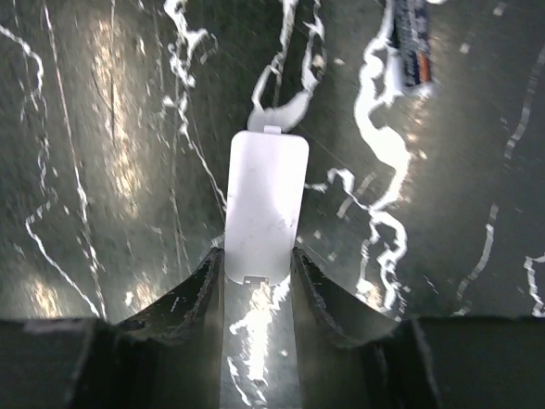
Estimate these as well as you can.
Check whether the distance from the camera to the point at (x=178, y=153) exceeds 0.1 metres. (Y/N) Y.
distance camera the point at (x=443, y=221)
Answer in metres. Round it. ~0.16 metres.
Work out how far the point at (x=525, y=50) is from the camera's viewpoint. Answer in metres. Round it. ~0.13 metres.
Please tell me the depth of the point at (x=394, y=136) as seen from the camera. Answer in metres. Round it. ~0.14 metres.
Give the depth of the point at (x=309, y=123) relative to the camera. Answer in metres. Round it. ~0.14 metres.
Is the point at (x=247, y=145) more than 0.08 metres from where the picture was taken? (Y/N) Y.
Range to the point at (x=314, y=120)? Answer in metres. Round it. ~0.14 metres.
The point at (x=247, y=145) from the point at (x=178, y=153), distance? Answer in metres. Round it. ~0.03 metres.
